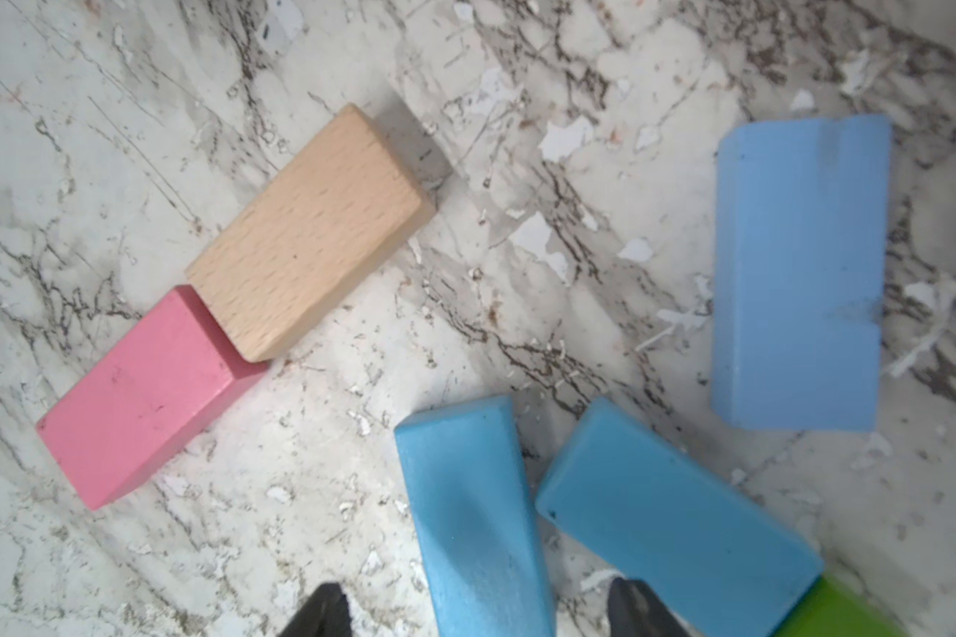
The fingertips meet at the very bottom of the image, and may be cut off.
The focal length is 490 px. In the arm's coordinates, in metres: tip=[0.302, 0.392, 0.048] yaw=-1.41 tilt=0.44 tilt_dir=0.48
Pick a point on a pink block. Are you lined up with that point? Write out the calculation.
Pink block: pixel (168, 378)
Spot straight below the gripper: (485, 552)
Error right in the picture ≈ -0.084 m
Error up in the picture ≈ 0.037 m
Picture right, in the arm's axes = (cos(yaw), sin(yaw)) = (cos(-1.41), sin(-1.41)) = (0.160, -0.987)
Picture up, in the arm's axes = (-sin(yaw), cos(yaw)) = (0.987, 0.160)
Move = error right · picture right + error up · picture up = -0.084 · (0.160, -0.987) + 0.037 · (0.987, 0.160) = (0.023, 0.089) m
Target = tip + move = (0.302, 0.392) + (0.023, 0.089) = (0.325, 0.481) m
Length of the move = √(0.023² + 0.089²) = 0.092 m
Lined up (within 0.02 m)? 0.092 ≥ 0.02, so no
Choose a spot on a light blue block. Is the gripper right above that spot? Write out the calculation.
Light blue block: pixel (461, 455)
Spot straight below the gripper: (485, 552)
Error right in the picture ≈ -0.006 m
Error up in the picture ≈ 0.022 m
Picture right, in the arm's axes = (cos(yaw), sin(yaw)) = (cos(-1.41), sin(-1.41)) = (0.160, -0.987)
Picture up, in the arm's axes = (-sin(yaw), cos(yaw)) = (0.987, 0.160)
Move = error right · picture right + error up · picture up = -0.006 · (0.160, -0.987) + 0.022 · (0.987, 0.160) = (0.021, 0.009) m
Target = tip + move = (0.302, 0.392) + (0.021, 0.009) = (0.323, 0.401) m
Length of the move = √(0.021² + 0.009²) = 0.023 m
Lined up (within 0.02 m)? 0.023 ≥ 0.02, so no
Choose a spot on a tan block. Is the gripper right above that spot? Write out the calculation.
Tan block: pixel (344, 204)
Spot straight below the gripper: (485, 552)
Error right in the picture ≈ -0.034 m
Error up in the picture ≈ 0.078 m
Picture right, in the arm's axes = (cos(yaw), sin(yaw)) = (cos(-1.41), sin(-1.41)) = (0.160, -0.987)
Picture up, in the arm's axes = (-sin(yaw), cos(yaw)) = (0.987, 0.160)
Move = error right · picture right + error up · picture up = -0.034 · (0.160, -0.987) + 0.078 · (0.987, 0.160) = (0.072, 0.046) m
Target = tip + move = (0.302, 0.392) + (0.072, 0.046) = (0.374, 0.438) m
Length of the move = √(0.072² + 0.046²) = 0.085 m
Lined up (within 0.02 m)? 0.085 ≥ 0.02, so no
